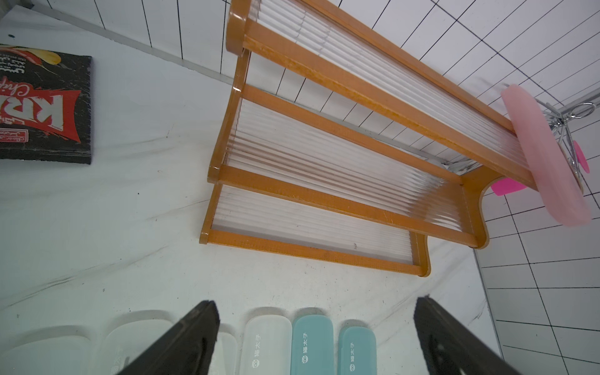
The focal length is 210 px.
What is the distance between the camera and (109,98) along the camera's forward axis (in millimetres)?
357

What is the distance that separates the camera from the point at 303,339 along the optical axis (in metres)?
0.350

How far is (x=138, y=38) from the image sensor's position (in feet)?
1.369

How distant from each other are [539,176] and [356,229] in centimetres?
29.8

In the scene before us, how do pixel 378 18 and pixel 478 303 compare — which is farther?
pixel 478 303

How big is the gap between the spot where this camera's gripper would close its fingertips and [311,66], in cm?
15.2

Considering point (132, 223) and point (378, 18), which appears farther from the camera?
point (378, 18)

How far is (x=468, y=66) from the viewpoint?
47.2 centimetres

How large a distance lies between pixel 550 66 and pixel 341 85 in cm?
60.3

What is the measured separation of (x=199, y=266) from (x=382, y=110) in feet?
1.081

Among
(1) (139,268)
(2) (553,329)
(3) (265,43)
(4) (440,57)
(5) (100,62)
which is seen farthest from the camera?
(2) (553,329)

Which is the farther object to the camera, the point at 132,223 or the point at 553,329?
the point at 553,329

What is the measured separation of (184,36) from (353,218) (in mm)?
502

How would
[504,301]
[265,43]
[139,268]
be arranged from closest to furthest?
[265,43] → [139,268] → [504,301]

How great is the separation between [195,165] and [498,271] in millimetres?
844

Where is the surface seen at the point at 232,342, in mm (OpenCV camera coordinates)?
(-114, 215, 313)

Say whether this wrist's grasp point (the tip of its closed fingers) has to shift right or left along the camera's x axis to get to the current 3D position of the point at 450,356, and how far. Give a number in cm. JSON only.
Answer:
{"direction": "right", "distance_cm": 4.6}

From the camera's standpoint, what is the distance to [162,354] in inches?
2.58

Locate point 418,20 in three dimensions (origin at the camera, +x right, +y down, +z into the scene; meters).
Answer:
(0.209, -0.299, 0.401)

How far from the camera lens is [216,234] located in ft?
1.104

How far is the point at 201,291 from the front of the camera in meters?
0.319

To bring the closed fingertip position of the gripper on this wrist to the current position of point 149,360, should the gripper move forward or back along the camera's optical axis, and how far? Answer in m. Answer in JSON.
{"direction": "back", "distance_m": 0.032}

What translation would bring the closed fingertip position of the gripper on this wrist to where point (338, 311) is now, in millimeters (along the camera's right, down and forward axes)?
(58, 170, 307)

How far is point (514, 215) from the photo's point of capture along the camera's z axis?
611 mm

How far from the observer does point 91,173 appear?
0.311 metres

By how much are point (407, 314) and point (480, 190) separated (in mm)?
291

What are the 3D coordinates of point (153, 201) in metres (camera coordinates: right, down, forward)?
(-0.246, 0.021, 0.333)
